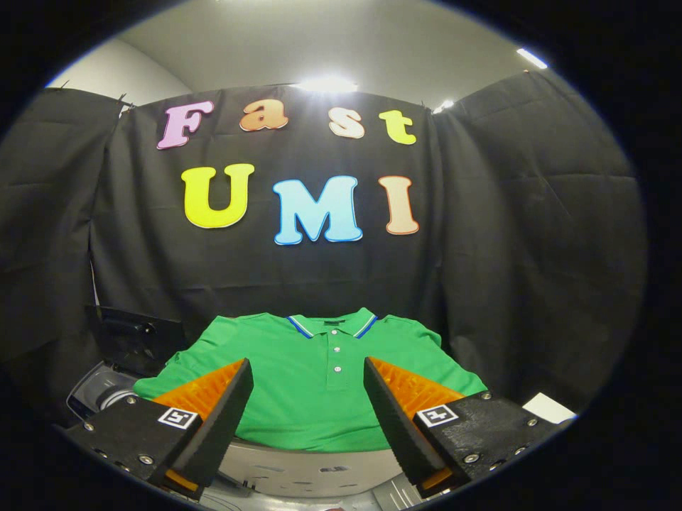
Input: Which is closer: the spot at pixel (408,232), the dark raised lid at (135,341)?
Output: the dark raised lid at (135,341)
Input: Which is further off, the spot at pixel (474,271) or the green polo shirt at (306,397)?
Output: the spot at pixel (474,271)
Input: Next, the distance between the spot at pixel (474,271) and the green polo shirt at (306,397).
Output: about 87.2 centimeters
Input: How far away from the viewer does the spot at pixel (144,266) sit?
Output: about 71.7 centimeters
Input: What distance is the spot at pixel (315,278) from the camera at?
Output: about 92.8 centimeters
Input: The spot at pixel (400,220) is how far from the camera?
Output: about 96.9 centimeters
